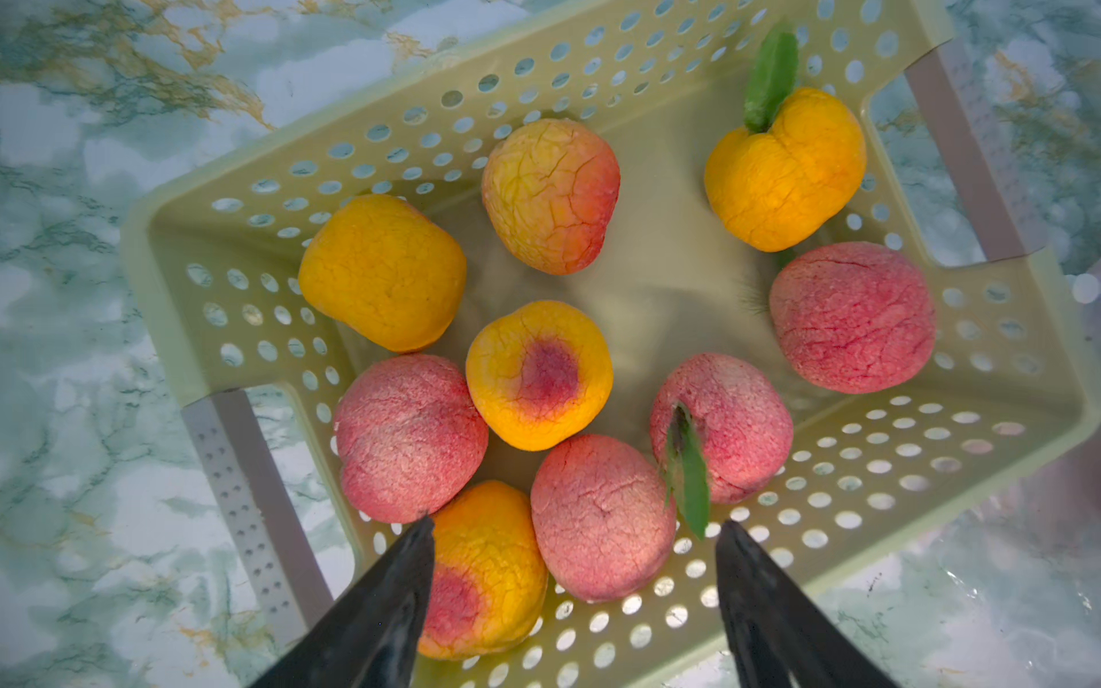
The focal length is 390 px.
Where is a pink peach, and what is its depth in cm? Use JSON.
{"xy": [594, 554], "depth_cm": 15.7}
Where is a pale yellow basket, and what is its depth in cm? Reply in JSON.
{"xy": [167, 311], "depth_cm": 12.6}
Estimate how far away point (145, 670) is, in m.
0.20
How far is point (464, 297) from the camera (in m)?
0.21
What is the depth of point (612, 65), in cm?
17.6
